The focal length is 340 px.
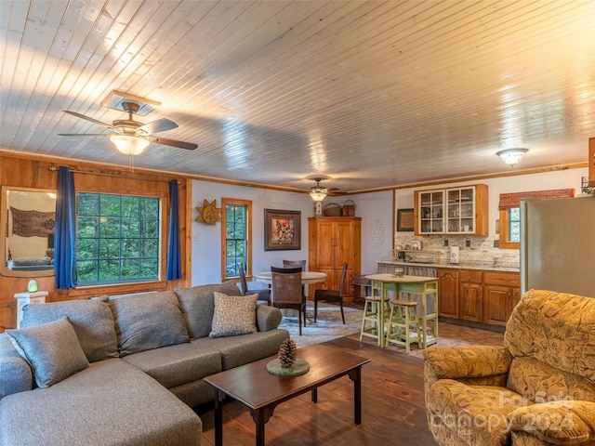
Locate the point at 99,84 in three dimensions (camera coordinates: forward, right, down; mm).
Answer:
(2447, -1428, -1004)

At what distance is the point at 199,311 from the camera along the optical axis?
3.40 meters

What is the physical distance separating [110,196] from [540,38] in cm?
546

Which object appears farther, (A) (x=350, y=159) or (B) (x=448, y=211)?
(B) (x=448, y=211)

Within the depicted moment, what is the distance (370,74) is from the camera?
2.29 m

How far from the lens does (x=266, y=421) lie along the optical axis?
1.93m

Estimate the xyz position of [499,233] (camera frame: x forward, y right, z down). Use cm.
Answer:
(564, 337, 18)

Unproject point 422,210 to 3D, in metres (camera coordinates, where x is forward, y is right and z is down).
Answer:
(6.53, 2.41, -0.24)

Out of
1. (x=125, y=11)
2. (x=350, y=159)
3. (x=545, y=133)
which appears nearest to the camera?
(x=125, y=11)

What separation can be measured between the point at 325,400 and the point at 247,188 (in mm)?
4667

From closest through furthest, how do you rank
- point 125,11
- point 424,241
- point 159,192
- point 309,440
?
1. point 125,11
2. point 309,440
3. point 159,192
4. point 424,241

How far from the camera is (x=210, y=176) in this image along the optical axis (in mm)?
6094

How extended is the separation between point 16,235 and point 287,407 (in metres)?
4.04

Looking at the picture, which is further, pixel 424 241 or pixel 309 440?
pixel 424 241

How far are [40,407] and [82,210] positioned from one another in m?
3.77

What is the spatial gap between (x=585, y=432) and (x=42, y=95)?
388cm

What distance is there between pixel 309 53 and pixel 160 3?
828mm

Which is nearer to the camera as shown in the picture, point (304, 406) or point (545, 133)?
point (304, 406)

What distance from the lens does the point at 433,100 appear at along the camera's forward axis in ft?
8.90

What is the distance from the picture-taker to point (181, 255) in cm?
580

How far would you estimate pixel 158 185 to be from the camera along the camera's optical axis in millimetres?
5598

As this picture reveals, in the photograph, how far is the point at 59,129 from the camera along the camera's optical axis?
3.46 meters

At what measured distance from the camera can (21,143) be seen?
3.95m
